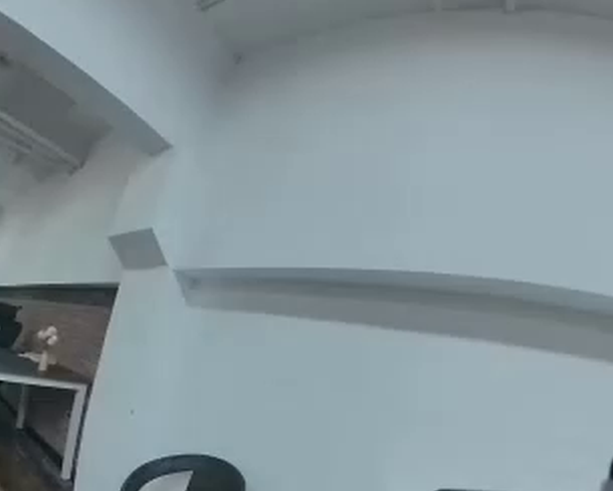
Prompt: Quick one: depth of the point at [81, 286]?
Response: 76.4 inches

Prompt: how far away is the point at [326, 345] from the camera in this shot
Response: 44.2 inches

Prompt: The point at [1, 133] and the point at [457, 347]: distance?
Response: 158.2 inches

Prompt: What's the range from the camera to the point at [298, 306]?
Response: 48.9 inches

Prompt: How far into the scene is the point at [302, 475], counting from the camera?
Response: 35.3 inches

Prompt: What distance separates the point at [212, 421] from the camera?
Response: 43.8 inches

